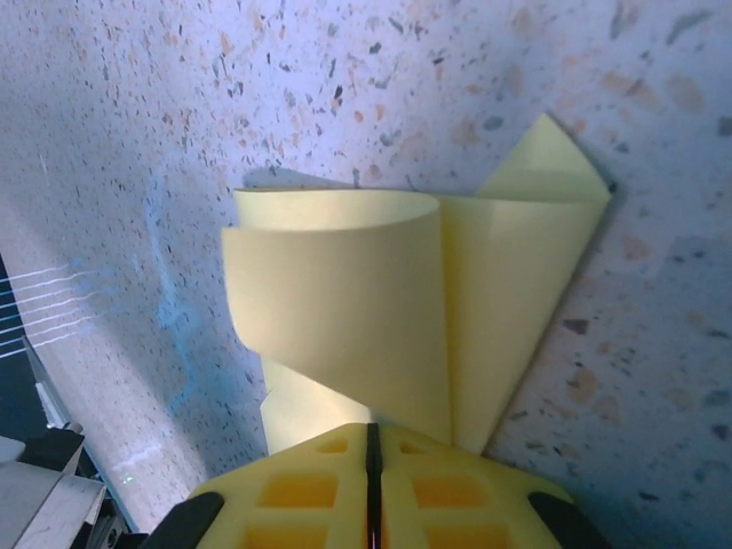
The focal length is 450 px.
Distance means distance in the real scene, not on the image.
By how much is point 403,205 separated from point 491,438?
41 mm

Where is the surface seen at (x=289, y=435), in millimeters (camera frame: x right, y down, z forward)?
(-21, 41, 118)

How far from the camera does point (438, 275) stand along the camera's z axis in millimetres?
69

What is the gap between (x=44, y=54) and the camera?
187mm

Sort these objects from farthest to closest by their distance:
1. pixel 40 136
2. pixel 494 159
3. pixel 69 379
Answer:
pixel 69 379 → pixel 40 136 → pixel 494 159

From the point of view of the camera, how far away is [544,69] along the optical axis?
0.052 meters

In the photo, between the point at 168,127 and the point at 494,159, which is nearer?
the point at 494,159

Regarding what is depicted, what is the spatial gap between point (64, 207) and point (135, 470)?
0.183 metres

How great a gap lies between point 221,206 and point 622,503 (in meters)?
0.103

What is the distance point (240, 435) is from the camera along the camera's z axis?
0.494 feet

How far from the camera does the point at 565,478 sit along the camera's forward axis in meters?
0.065

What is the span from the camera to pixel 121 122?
0.486ft

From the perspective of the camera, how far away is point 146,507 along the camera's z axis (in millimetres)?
316

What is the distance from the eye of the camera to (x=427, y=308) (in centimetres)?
7.1

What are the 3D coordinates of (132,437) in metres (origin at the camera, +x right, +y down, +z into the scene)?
(-0.150, 0.101, 0.283)

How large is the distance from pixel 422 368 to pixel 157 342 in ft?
0.490

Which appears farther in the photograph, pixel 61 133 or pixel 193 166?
pixel 61 133

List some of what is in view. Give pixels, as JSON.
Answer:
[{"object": "paper", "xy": [343, 286]}]
